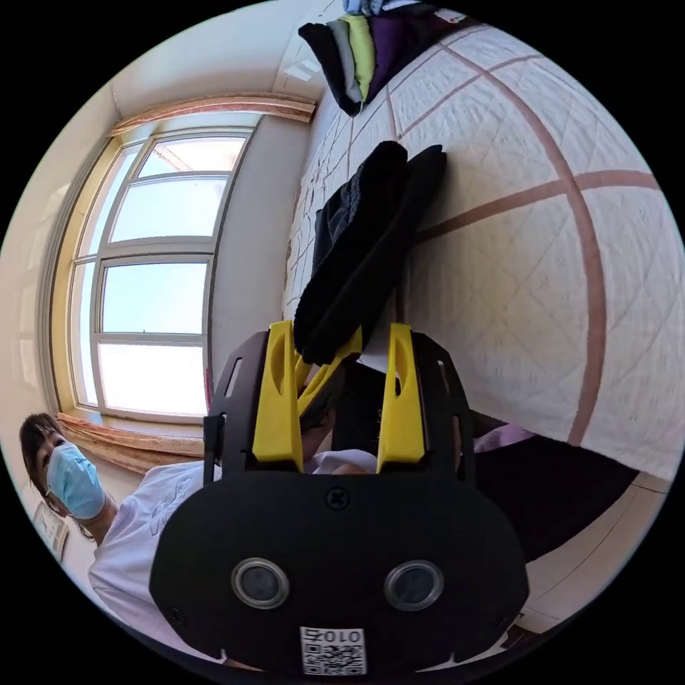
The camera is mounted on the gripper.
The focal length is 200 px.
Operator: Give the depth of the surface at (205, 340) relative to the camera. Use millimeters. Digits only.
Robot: 1345
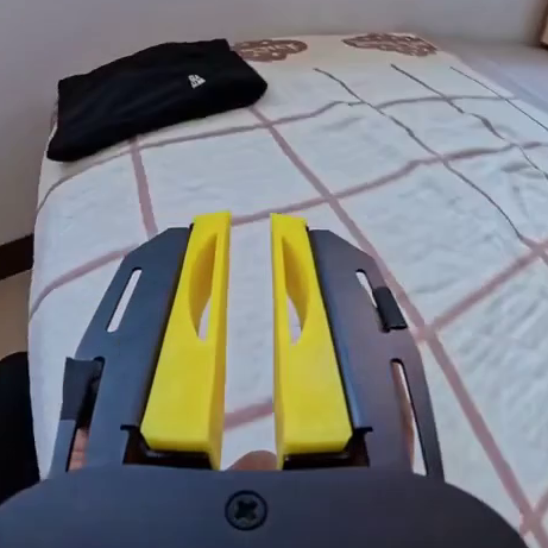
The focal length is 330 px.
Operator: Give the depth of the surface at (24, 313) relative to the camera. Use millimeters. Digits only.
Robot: 1068
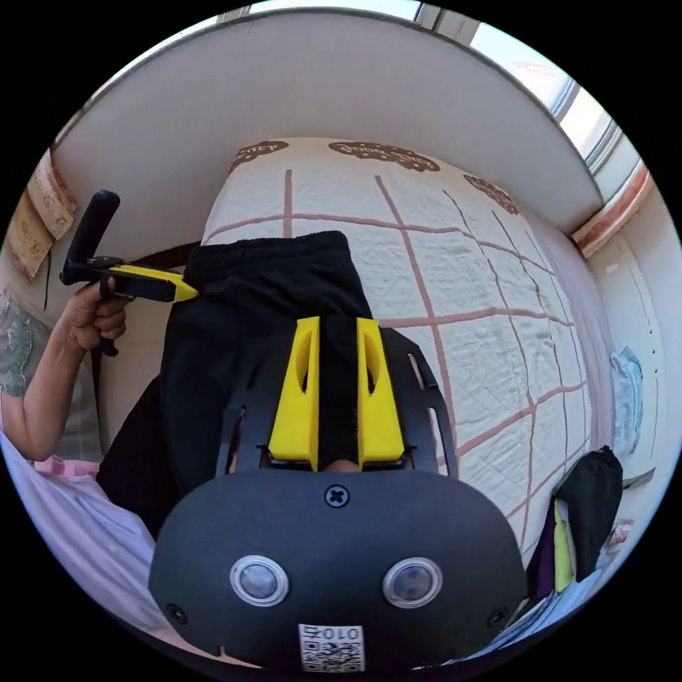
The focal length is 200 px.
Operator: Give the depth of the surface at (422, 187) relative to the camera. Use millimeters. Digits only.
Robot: 386
